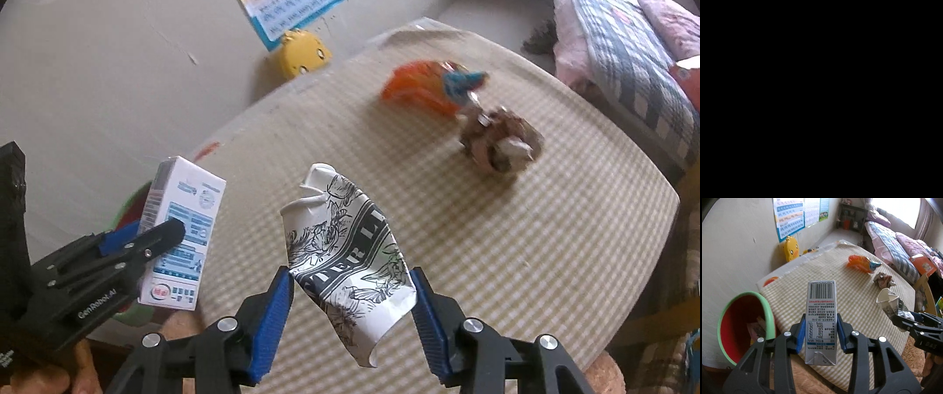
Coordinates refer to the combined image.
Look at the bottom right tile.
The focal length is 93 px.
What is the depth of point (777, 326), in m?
0.215
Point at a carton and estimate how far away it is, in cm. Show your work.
Location: (821, 317)
Edge pixels: (805, 322), (836, 323)
Size in the image = √((836 - 805)² + (323 - 322)²) = 31 px
True size ≈ 3.7 cm
Distance = focal length × true size / size in the image = 93 × 3.7 / 31 = 11.1 cm
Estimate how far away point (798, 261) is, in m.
0.358
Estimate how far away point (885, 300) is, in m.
0.142
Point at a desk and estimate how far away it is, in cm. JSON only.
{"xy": [852, 306], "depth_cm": 25.7}
